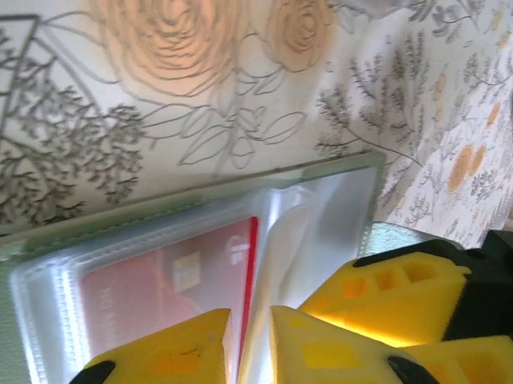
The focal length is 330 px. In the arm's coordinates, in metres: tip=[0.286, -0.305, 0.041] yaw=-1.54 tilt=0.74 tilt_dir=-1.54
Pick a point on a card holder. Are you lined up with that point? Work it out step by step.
Card holder: at (68, 290)
Where the gripper would land if lowered straight down: (210, 290)
Gap right in the picture ≈ -0.037 m
Gap up in the picture ≈ 0.020 m
Picture right, in the arm's axes = (cos(yaw), sin(yaw)) = (cos(-1.54), sin(-1.54)) = (0.031, -1.000)
Picture up, in the arm's axes = (-sin(yaw), cos(yaw)) = (1.000, 0.031)
Move = gap right × picture right + gap up × picture up = -0.037 × (0.031, -1.000) + 0.020 × (1.000, 0.031) = (0.019, 0.038) m
New position = tip + move = (0.286, -0.305) + (0.019, 0.038) = (0.305, -0.267) m
Distance to move = √(0.019² + 0.038²) = 0.042 m
Lined up (within 0.02 m)? 0.042 ≥ 0.02, so no
